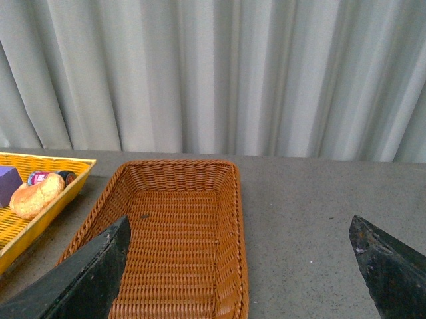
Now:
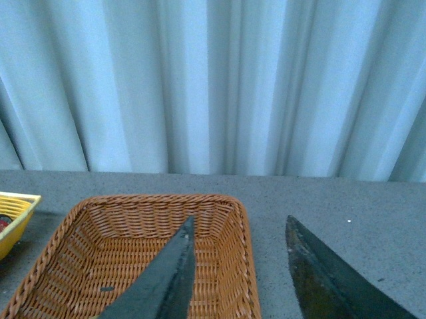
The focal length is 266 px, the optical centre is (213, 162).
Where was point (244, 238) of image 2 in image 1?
[236, 184]
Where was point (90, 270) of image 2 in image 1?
[131, 207]
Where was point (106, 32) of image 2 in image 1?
[142, 46]
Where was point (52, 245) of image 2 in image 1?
[109, 186]
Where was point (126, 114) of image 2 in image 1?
[153, 105]
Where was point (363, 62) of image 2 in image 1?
[327, 68]
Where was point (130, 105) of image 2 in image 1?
[157, 98]
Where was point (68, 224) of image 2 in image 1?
[117, 175]
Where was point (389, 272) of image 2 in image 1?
[337, 214]
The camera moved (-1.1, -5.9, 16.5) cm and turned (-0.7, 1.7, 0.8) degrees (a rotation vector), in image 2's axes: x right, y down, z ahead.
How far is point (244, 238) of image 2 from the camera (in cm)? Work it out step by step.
In image 1: (236, 184)
Lens distortion: small
With the camera's turn undone = (236, 184) rotated by (0.7, -1.7, -0.8) degrees = (228, 180)
Disparity in y = 180 - 238 = -58 px
Pixels from centre = 180 - 162 = 18 px
Depth = (focal length * move down - pixels from centre * move ahead) / disparity = (266 * (-5.9) - 18 * 16.5) / (-58) = (-1569.4 - 297) / (-58) = -1866.4 / (-58) = 32.2 cm
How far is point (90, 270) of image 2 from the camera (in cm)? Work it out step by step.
In image 1: (131, 207)
Lens distortion: small
With the camera's turn undone = (131, 207) rotated by (0.7, -1.7, -0.8) degrees = (123, 205)
Disparity in y = 205 - 270 = -65 px
Pixels from centre = 205 - 162 = 43 px
Depth = (focal length * move down - pixels from centre * move ahead) / disparity = (266 * (-5.9) - 43 * 16.5) / (-65) = (-1569.4 - 709.5) / (-65) = -2278.9 / (-65) = 35.1 cm
